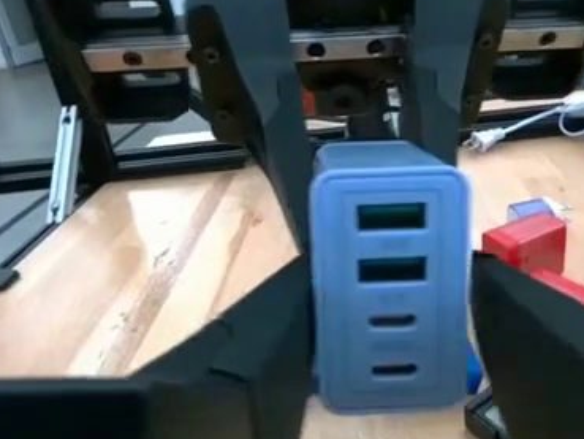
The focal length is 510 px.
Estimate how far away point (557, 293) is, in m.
0.08
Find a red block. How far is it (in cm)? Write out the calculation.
Position in the image: (524, 241)
Edges: (483, 242), (565, 242)
Apparent size = 565 - 483 = 82 px
Real size ≈ 6.0 cm
Depth = focal length · real size / apparent size = 510 · 6.0 / 82 = 37.3 cm
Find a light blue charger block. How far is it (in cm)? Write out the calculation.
Position in the image: (391, 197)
Edges: (314, 277), (467, 277)
Apparent size = 467 - 314 = 153 px
Real size ≈ 2.7 cm
Depth = focal length · real size / apparent size = 510 · 2.7 / 153 = 9.0 cm
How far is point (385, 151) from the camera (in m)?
0.11
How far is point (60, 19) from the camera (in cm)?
15.8
